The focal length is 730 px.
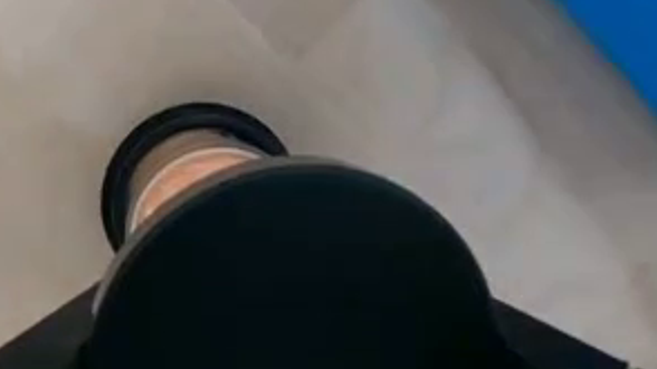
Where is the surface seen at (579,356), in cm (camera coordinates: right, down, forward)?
(2.7, 1.9, 8.5)

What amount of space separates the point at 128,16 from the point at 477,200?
0.096 metres

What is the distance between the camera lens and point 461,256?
0.080 metres

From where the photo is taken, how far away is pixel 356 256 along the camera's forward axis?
76 millimetres

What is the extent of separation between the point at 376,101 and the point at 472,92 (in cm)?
2.4

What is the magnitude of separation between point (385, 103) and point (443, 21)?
23 mm

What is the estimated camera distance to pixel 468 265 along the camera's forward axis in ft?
0.263

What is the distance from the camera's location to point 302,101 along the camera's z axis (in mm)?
173

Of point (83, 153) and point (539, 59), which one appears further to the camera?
point (539, 59)

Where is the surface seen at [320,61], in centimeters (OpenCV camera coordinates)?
(-0.2, -2.9, 17.2)

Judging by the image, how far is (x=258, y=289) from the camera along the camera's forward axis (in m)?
0.073

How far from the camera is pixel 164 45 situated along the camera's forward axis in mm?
162

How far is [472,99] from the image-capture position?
18.4cm

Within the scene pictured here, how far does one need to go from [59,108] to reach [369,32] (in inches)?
2.92

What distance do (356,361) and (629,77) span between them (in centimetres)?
13.3

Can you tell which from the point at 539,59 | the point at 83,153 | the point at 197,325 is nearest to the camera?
the point at 197,325

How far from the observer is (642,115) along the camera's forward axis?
0.196m

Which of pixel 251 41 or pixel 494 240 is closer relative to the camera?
pixel 251 41

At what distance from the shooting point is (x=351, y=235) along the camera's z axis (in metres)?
0.075

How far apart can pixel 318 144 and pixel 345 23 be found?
0.094 ft

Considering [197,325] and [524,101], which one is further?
[524,101]

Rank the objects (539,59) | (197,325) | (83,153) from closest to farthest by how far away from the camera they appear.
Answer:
(197,325) → (83,153) → (539,59)

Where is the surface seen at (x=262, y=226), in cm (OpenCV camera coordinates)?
(-0.7, 0.4, 7.3)
